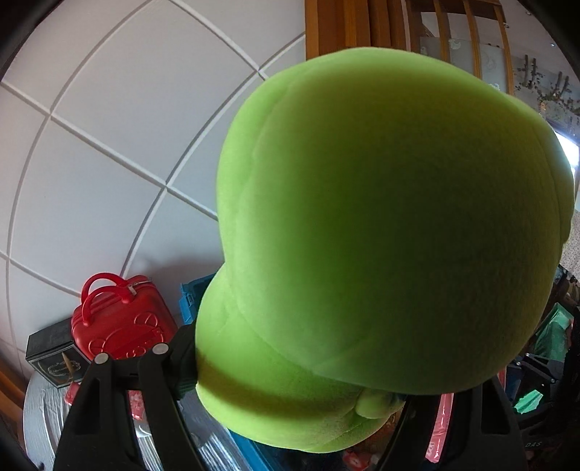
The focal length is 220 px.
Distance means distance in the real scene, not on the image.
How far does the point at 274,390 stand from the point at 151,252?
0.683m

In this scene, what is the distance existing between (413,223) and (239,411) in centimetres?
8.3

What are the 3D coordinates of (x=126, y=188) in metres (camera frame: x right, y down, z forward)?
(-0.444, -0.153, 0.472)

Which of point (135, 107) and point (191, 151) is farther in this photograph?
point (191, 151)

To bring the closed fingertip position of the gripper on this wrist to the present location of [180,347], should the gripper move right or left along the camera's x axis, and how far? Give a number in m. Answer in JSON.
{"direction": "left", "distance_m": 0.044}

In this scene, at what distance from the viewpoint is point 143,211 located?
0.531 meters

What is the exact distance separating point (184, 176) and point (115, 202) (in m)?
0.220

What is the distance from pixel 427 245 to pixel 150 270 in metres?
0.750

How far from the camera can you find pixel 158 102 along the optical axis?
1.379ft

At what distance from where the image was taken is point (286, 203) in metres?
0.049

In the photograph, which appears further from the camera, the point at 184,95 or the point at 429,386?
the point at 184,95

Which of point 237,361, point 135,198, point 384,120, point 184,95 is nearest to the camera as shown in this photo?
point 384,120

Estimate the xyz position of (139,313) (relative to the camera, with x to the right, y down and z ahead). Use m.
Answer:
(-0.396, 0.181, 0.467)

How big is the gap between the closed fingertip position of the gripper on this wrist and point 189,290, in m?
0.343

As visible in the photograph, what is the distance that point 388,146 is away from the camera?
1.58 inches

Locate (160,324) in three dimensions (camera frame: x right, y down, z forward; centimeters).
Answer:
(-36.7, 22.6, 52.4)

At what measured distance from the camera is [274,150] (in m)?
0.049

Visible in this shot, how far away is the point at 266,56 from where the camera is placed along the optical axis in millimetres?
515

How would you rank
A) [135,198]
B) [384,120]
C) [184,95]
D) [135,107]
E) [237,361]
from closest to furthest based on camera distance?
[384,120] → [237,361] → [135,107] → [184,95] → [135,198]

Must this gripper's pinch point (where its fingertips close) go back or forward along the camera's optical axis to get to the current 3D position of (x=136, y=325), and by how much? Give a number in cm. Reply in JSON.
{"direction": "forward", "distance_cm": 33.8}

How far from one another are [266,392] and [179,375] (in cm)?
3.3

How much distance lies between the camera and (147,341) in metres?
0.503

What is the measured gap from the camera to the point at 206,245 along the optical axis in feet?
2.330

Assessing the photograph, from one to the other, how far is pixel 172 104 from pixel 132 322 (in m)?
0.591

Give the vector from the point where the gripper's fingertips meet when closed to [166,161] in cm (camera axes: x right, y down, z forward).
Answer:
(-33.9, -26.3, 38.5)

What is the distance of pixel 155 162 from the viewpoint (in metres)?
0.497
